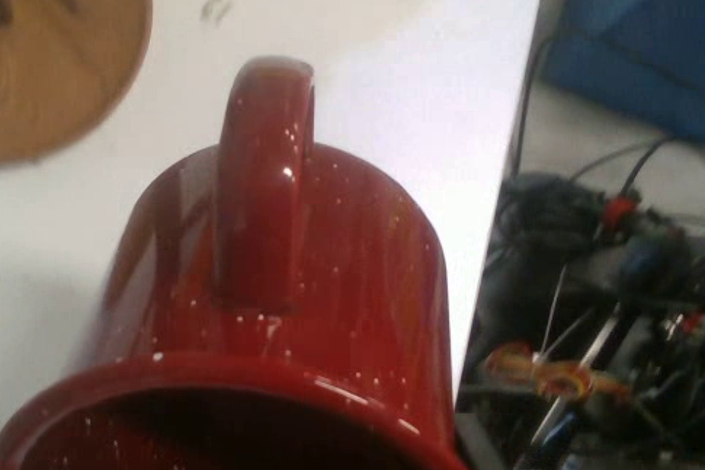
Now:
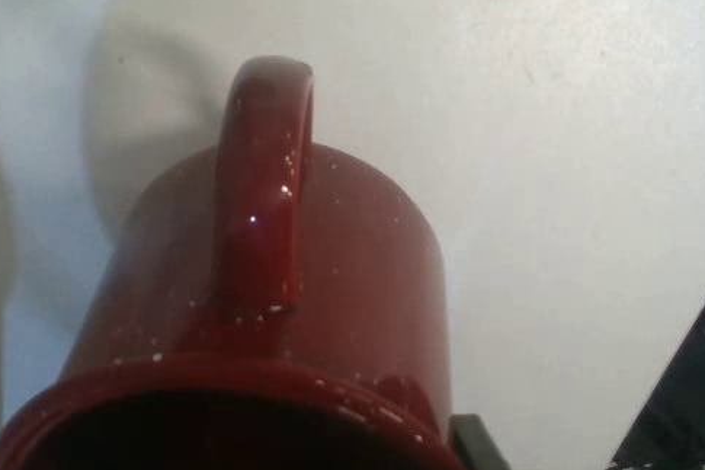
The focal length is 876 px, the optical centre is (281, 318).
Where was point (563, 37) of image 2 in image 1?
hidden
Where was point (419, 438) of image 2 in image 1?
moved
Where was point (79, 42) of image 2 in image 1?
[44, 342]
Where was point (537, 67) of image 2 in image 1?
hidden
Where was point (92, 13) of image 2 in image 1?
[50, 325]
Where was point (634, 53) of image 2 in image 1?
hidden
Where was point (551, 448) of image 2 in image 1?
out of view
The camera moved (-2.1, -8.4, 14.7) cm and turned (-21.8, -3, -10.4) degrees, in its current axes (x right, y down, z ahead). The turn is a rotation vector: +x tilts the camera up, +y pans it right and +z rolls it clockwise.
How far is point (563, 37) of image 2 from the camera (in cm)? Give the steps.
In image 1: hidden, so can't triangulate
Estimated depth ≈ 23.5 cm
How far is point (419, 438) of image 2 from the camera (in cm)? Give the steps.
In image 1: it moved, so can't triangulate
Estimated depth ≈ 13.4 cm
